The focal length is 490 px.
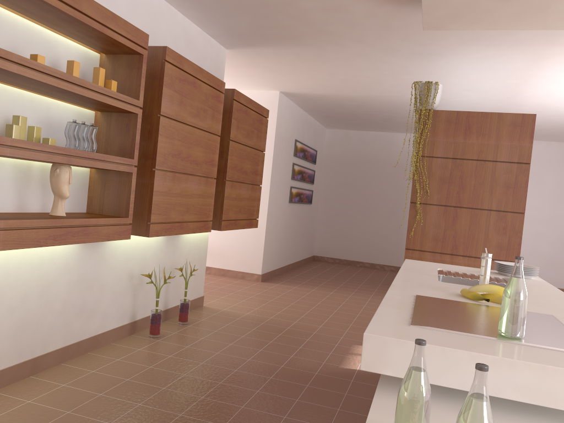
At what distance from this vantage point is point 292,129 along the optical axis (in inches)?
279

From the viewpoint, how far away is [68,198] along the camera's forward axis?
8.23 feet

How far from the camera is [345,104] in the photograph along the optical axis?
22.1ft

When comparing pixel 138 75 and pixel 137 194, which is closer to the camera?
pixel 138 75

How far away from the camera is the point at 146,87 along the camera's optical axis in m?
3.08

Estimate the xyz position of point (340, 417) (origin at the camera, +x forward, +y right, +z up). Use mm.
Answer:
(2603, 313, -1096)

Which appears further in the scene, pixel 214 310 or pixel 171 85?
pixel 214 310

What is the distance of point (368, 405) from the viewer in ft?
9.16

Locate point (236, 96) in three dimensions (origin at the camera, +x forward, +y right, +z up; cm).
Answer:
(413, -38, 97)

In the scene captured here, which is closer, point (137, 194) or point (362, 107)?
point (137, 194)

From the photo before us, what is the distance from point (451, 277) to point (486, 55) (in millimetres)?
2341

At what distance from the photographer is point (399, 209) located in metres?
8.81

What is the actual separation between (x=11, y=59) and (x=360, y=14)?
7.88ft

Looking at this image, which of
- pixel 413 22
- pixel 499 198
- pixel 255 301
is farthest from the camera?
pixel 255 301

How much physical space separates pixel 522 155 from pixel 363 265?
527cm

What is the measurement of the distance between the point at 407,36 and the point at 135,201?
8.04 feet

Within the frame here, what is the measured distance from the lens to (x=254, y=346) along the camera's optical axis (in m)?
3.66

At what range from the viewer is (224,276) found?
655 cm

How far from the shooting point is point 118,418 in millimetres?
2347

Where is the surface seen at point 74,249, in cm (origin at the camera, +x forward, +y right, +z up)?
(297, -126, -23)

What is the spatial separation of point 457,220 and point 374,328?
9.78 ft

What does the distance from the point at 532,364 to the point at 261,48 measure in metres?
3.96

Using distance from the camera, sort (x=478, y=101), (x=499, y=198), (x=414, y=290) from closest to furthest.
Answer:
(x=414, y=290)
(x=499, y=198)
(x=478, y=101)
